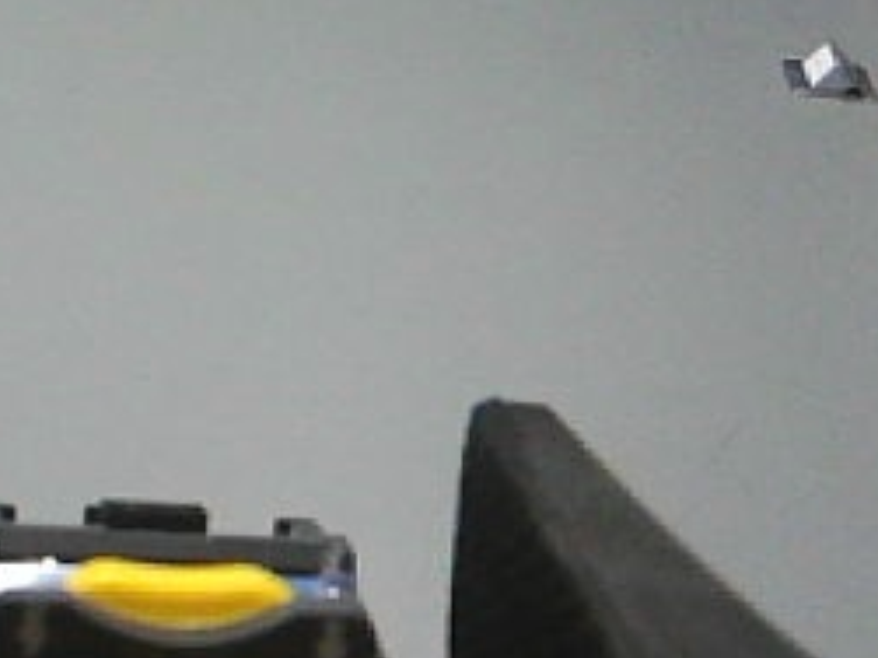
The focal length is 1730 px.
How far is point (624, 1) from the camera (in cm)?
272.6
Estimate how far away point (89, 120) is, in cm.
234.1
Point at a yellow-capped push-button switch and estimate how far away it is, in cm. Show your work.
Location: (162, 596)
Opposite edges: (71, 589), (287, 600)
Apparent size = √((287 - 71)² + (600 - 589)²) = 216 px
Real size ≈ 1.3 cm
Depth = focal length · real size / apparent size = 1730 · 1.3 / 216 = 10.4 cm
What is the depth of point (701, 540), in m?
1.638
